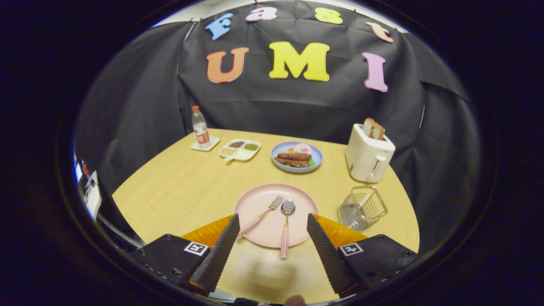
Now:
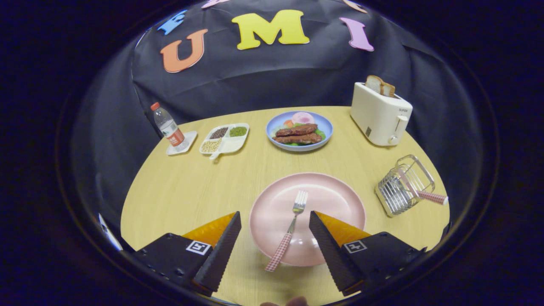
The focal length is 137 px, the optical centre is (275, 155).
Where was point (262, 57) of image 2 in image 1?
[287, 88]
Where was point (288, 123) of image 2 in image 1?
[290, 150]
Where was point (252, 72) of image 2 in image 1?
[276, 101]
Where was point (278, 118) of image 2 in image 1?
[284, 144]
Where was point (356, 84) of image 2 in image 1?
[354, 125]
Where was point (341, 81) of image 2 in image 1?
[349, 121]
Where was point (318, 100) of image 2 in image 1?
[324, 135]
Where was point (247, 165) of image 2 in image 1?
[249, 172]
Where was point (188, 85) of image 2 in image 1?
[223, 97]
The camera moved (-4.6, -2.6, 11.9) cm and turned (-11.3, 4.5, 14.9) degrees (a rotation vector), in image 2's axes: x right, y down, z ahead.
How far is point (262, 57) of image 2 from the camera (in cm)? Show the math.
In image 1: (287, 88)
Lens distortion: too large to triangulate
Depth ≈ 45.4 cm
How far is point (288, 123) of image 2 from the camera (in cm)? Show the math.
In image 1: (290, 150)
Lens distortion: too large to triangulate
Depth ≈ 44.4 cm
